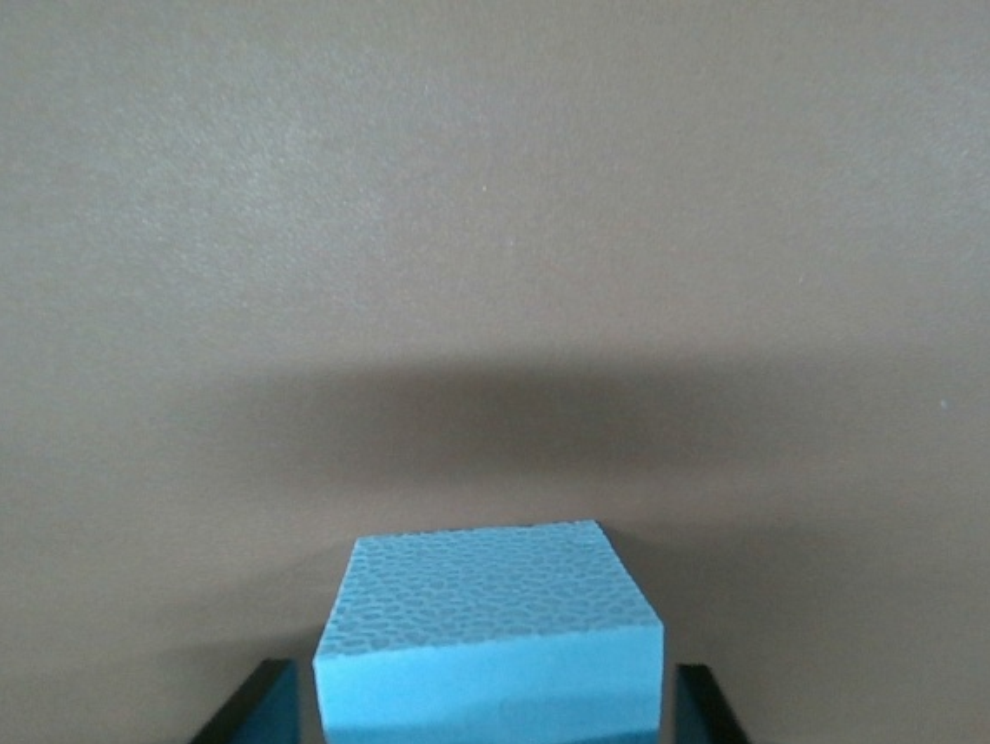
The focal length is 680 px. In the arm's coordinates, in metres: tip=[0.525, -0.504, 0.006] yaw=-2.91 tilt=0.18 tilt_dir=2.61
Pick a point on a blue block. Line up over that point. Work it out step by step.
Blue block: pixel (488, 694)
Where the gripper would land: (487, 679)
Offset right in the image ≈ -0.003 m
Offset up in the image ≈ 0.024 m, ignoring height (the point only appears below the landing spot because of the viewpoint)
Image right, in the arm's axes = (cos(yaw), sin(yaw)) = (cos(-2.91), sin(-2.91)) = (-0.973, -0.230)
Image up, in the arm's axes = (-sin(yaw), cos(yaw)) = (0.230, -0.973)
Move = offset right · image right + offset up · image up = -0.003 · (-0.973, -0.230) + 0.024 · (0.230, -0.973) = (0.008, -0.023) m
New position = tip + move = (0.525, -0.504) + (0.008, -0.023) = (0.533, -0.527) m
Distance to move = √(0.008² + (-0.023)²) = 0.024 m
Lined up to begin with (within 0.02 m)? 0.024 ≥ 0.02, so no
